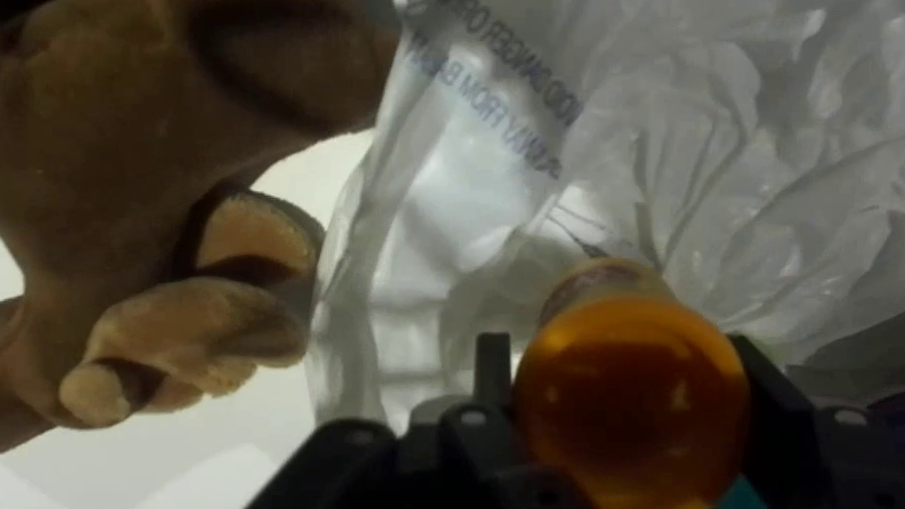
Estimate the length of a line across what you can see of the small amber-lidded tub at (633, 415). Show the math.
Physical size ≈ 4.7 cm
Edge pixels: (549, 322), (729, 485)
Apparent size = √((729 - 549)² + (485 - 322)²) = 243 px
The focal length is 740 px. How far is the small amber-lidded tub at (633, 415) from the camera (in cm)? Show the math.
Distance from the camera = focal length × physical size / apparent size = 740 × 4.7 / 243 = 14.3 cm
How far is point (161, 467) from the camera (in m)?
0.289
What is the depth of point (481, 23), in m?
0.149
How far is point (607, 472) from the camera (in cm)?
14.5
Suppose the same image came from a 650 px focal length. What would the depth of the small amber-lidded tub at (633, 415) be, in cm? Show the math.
Distance from the camera = focal length × physical size / apparent size = 650 × 4.7 / 243 = 12.6 cm
